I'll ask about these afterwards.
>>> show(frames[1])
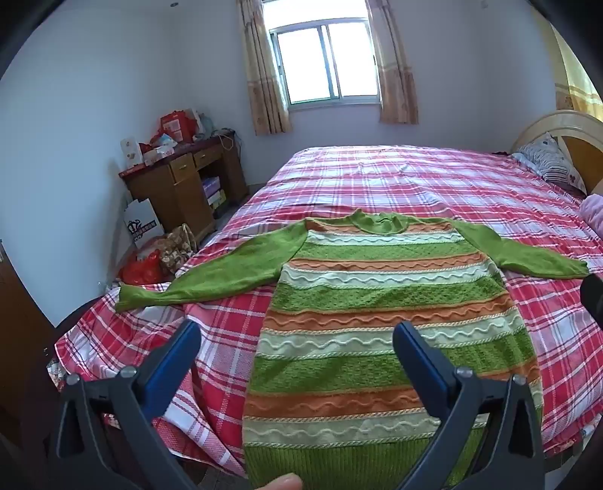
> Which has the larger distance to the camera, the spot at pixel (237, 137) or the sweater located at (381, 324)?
the spot at pixel (237, 137)
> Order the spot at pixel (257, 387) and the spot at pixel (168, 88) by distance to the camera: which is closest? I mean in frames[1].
the spot at pixel (257, 387)
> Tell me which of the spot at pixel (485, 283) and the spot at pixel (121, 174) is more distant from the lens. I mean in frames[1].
the spot at pixel (121, 174)
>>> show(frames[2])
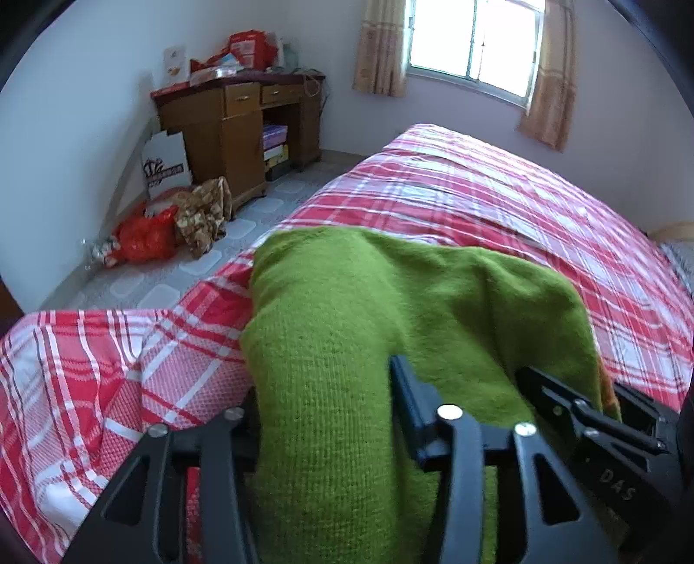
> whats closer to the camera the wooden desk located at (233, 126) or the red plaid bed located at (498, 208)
the red plaid bed
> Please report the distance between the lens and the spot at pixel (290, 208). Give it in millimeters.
1398 mm
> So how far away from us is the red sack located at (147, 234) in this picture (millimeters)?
971 mm
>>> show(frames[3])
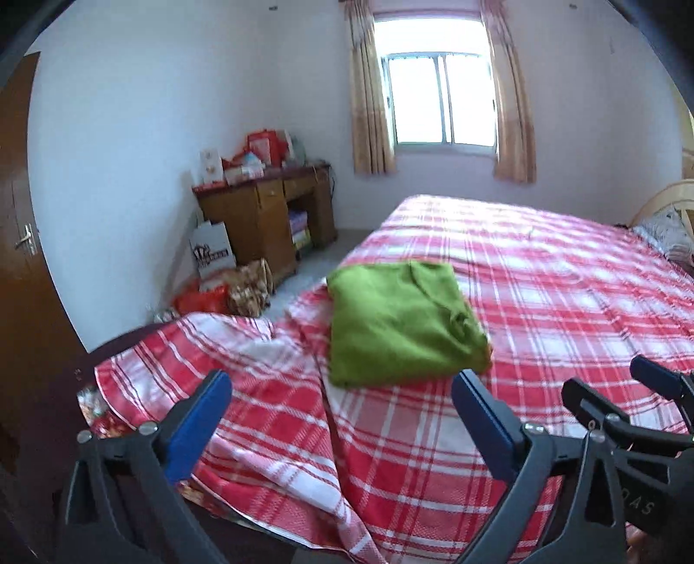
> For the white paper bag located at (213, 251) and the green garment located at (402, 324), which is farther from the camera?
the white paper bag
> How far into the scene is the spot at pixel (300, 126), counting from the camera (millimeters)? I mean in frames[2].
1551 mm
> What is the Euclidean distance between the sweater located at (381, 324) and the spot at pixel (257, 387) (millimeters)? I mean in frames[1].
176 mm
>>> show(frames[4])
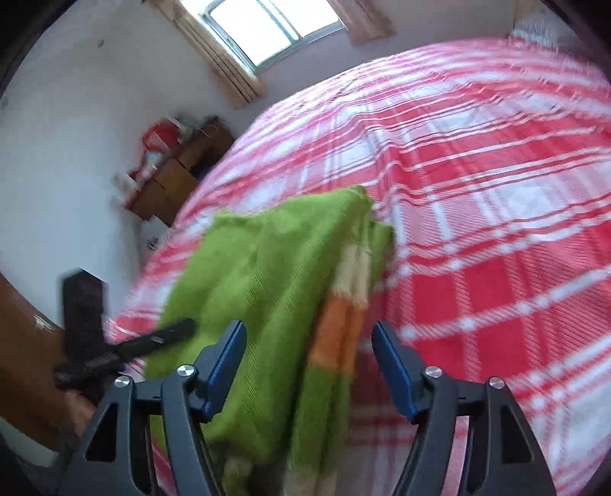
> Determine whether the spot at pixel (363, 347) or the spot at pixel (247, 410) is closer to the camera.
the spot at pixel (247, 410)
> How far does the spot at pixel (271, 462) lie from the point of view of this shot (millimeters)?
100 mm
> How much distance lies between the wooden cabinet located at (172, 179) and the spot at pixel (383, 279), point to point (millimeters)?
1764 mm
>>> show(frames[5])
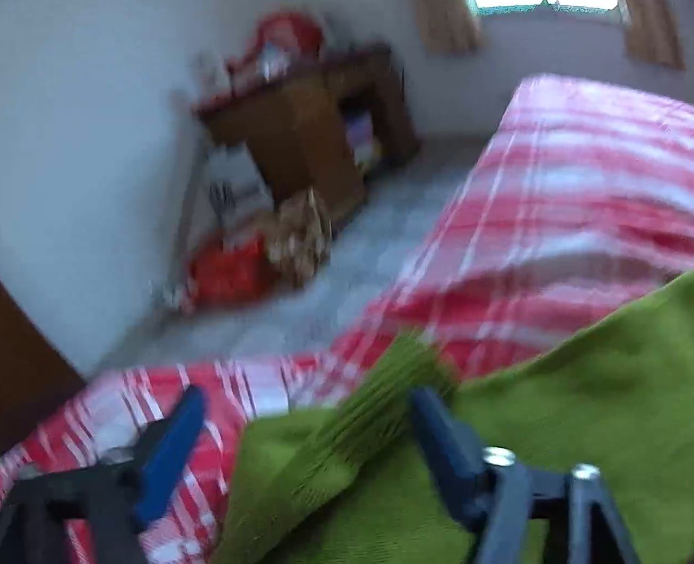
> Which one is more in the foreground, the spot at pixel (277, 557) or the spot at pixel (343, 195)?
the spot at pixel (277, 557)
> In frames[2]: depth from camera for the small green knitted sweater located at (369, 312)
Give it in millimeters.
108 mm
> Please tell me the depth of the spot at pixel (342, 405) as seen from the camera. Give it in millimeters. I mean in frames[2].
77 mm
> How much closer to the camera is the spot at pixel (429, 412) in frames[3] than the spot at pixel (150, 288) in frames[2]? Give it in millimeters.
660 mm
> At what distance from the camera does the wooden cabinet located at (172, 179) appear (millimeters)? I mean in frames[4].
1434 mm
